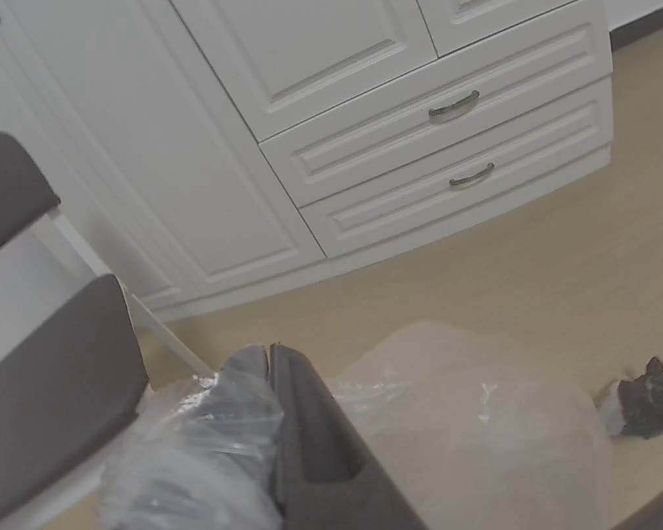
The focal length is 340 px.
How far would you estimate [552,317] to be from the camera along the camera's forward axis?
0.631 metres

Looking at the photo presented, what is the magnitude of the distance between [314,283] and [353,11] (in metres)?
0.693

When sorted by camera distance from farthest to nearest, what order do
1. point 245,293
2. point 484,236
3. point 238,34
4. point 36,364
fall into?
1. point 245,293
2. point 484,236
3. point 238,34
4. point 36,364

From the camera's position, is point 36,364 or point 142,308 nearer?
point 36,364

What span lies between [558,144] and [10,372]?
47.51 inches

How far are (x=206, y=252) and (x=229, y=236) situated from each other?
90 millimetres

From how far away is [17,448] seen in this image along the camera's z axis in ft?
0.963

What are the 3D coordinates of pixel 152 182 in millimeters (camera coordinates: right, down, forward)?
(-415, -181, 703)

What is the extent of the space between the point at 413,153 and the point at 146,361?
3.245ft

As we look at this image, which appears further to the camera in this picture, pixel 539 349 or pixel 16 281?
pixel 16 281

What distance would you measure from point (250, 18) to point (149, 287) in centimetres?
82.9

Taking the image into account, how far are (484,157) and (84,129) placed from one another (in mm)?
911

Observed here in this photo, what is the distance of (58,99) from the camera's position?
52.9 centimetres

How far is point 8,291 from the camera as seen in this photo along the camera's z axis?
856 mm

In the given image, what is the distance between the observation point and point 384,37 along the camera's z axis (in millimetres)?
524

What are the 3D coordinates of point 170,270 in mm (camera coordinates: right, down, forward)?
(-455, 30, 912)

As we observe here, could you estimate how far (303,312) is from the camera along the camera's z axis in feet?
3.022

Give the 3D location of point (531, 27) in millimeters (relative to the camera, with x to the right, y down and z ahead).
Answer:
(410, -419, 513)

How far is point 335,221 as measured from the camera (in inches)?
32.01

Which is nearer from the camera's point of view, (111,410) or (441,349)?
(111,410)

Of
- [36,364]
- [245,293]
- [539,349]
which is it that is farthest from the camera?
[245,293]

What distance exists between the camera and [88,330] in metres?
0.442

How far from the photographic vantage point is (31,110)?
0.535 meters
